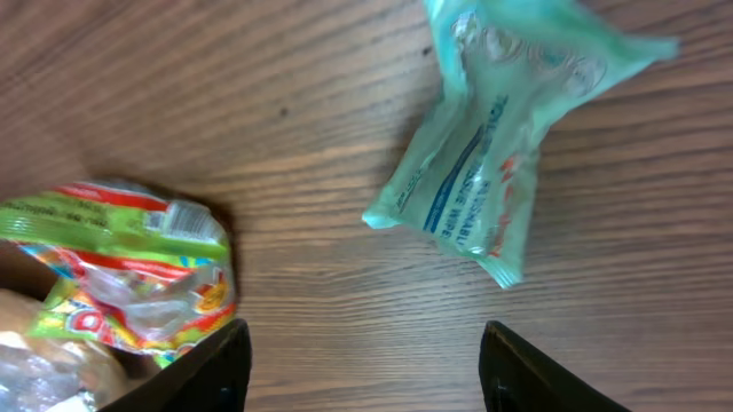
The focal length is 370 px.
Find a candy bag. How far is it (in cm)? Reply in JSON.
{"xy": [133, 245], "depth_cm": 21.2}
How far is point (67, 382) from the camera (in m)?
0.280
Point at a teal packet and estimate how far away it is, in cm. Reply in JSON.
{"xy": [533, 56], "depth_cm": 13.2}
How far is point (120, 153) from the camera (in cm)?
23.1
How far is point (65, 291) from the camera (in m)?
0.228
